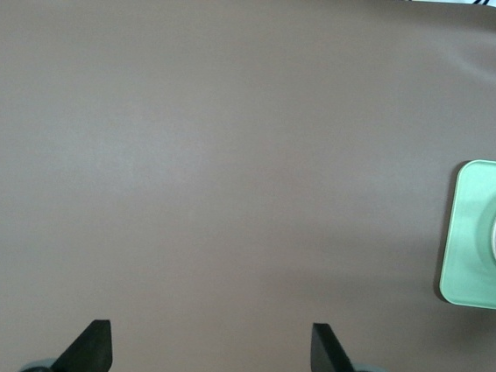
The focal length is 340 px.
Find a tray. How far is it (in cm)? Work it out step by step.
Position in the image: (477, 236)
Opposite edges: (474, 160), (474, 306)
Apparent size = 306 − 160 = 146 px
Actual size ≈ 26.9 cm
Distance = focal length × actual size ÷ apparent size = 340 × 26.9 ÷ 146 = 62.6 cm
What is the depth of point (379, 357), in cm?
63.4
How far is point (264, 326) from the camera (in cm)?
63.7
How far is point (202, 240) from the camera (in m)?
0.632
